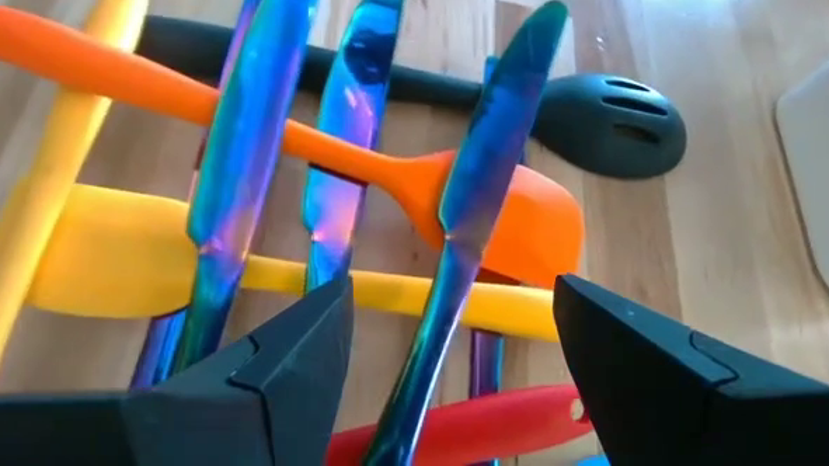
Give me the range from the camera to the yellow spatula at <115, 274>. About 13.0 cm
In image terms, is the smooth yellow handle at <34, 207> left of the end effector? (Y/N) Y
To grab the yellow spatula at <115, 274>, do I steer left or right? Left
Is it an upward or downward move in the gripper's image to point at the smooth yellow handle at <34, 207>? Up
